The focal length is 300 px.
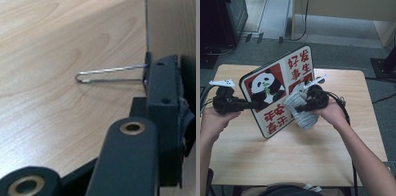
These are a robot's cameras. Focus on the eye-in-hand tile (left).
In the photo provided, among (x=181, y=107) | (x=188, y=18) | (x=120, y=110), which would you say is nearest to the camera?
(x=181, y=107)

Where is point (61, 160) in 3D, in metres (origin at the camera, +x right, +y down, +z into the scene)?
(-0.028, 0.051, 0.266)

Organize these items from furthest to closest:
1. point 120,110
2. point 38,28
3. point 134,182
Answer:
point 38,28, point 120,110, point 134,182

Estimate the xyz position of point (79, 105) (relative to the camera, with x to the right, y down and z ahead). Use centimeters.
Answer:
(-1.5, 0.6, 29.6)

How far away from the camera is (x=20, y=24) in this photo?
32.7 cm

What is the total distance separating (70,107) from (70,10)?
0.405 feet

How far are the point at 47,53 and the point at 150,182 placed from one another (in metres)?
0.27

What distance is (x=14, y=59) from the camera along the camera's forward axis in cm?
30.5

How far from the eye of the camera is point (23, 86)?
293 mm

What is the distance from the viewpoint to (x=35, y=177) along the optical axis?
2.76 inches

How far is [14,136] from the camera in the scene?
0.27 meters

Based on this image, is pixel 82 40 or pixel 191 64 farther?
pixel 82 40

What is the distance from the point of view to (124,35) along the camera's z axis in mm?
353

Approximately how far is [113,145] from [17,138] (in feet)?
0.68

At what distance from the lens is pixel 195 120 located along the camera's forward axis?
3.41 inches

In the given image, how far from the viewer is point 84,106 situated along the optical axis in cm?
29.6

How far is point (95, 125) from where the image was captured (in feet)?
0.94

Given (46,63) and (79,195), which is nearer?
(79,195)

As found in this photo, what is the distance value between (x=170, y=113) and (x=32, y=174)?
0.04 meters

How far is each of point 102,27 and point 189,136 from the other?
0.909ft

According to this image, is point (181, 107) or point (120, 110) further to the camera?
point (120, 110)

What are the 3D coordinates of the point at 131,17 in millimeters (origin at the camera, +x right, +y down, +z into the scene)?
(41, -100, 370)

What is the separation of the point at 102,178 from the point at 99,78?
25.4 centimetres
